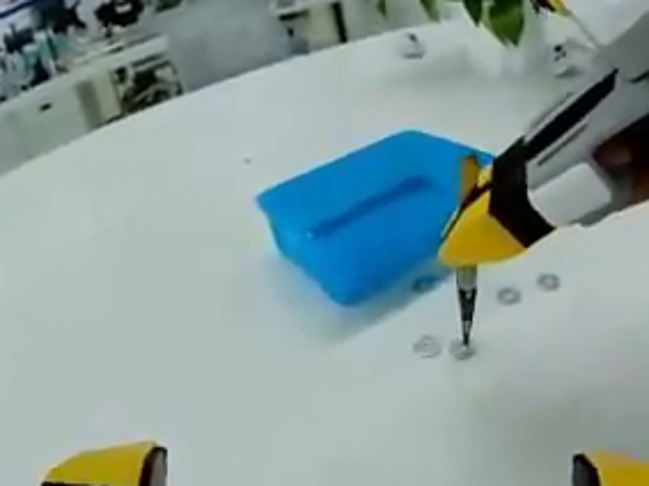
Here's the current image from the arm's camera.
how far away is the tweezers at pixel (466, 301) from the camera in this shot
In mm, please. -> 251
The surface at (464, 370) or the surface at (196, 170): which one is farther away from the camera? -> surface at (196, 170)
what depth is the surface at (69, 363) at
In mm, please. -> 347
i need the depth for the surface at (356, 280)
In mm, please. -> 329
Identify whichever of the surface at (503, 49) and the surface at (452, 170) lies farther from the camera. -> surface at (503, 49)
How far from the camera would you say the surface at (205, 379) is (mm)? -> 307
